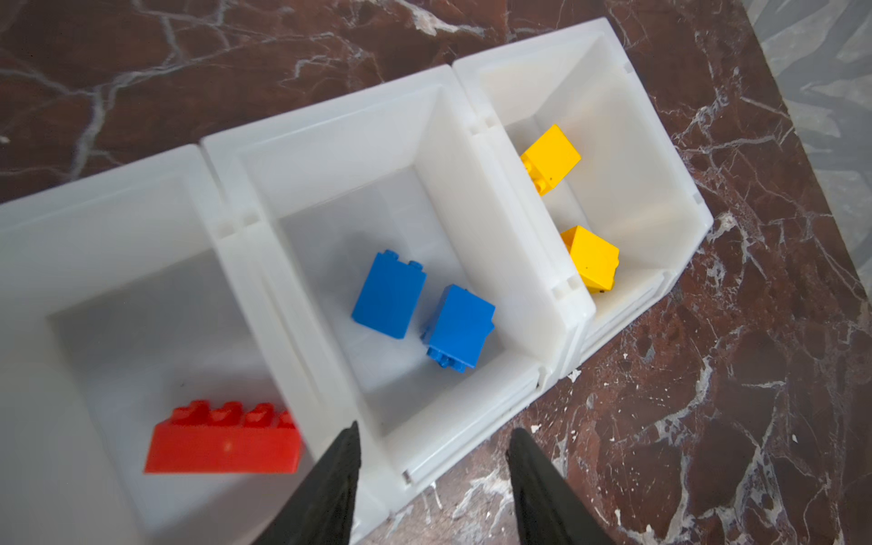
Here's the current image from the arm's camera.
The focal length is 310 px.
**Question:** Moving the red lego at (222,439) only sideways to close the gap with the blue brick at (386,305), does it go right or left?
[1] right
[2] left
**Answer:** 1

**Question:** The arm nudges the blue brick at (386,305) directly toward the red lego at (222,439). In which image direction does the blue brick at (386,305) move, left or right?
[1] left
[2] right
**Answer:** 1

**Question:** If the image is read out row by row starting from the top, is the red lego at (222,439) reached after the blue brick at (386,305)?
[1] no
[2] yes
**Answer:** 2

